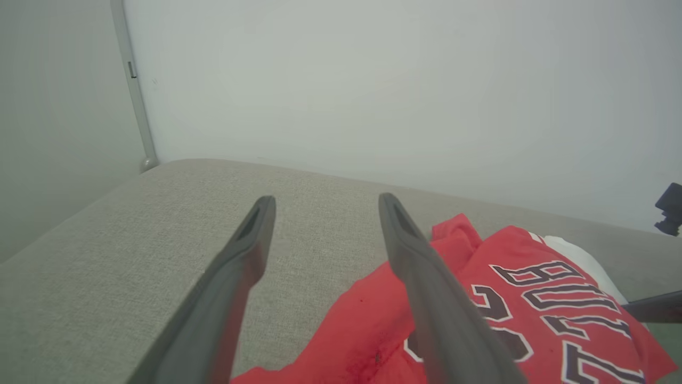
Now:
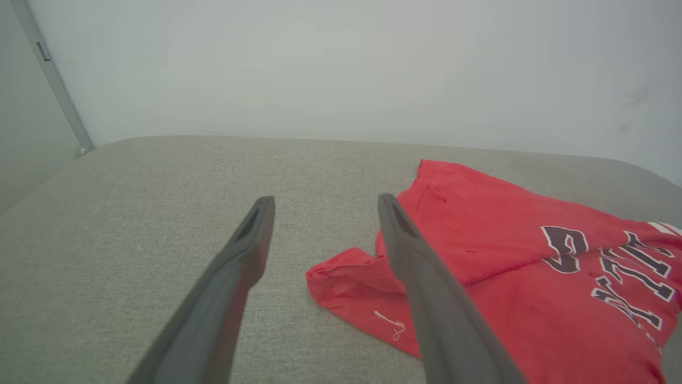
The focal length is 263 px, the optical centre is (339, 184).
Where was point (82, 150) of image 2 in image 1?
[146, 162]
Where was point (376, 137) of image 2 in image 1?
[432, 184]
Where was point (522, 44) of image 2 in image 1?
[604, 105]
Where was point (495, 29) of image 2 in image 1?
[575, 87]
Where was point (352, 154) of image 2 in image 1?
[413, 204]
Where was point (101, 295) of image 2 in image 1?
[149, 333]
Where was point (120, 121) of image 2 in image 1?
[187, 139]
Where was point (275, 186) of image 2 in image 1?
[333, 231]
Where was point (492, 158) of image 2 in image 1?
[570, 227]
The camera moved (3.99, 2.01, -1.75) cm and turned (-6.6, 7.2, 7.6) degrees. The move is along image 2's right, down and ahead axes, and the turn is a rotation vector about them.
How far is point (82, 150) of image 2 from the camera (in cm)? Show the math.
Same point in image 1: (146, 162)
Lens distortion: too large to triangulate
Estimated depth ~ 59.0 cm
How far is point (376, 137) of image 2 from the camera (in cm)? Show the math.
Same point in image 1: (432, 184)
Lens distortion: small
With the camera's turn undone = (432, 184) rotated by (6.6, -7.2, -7.6) degrees = (394, 144)
Shift in x = 394 - 376 = 18 px
Pixels from centre = 394 - 339 = 55 px
Depth = (focal length * move right - pixels from centre * move ahead) / shift = (263 * 3.99 - 55 * (-1.75)) / 18 = (1049.37 - (-96.25)) / 18 = 1145.62 / 18 = 63.6 cm
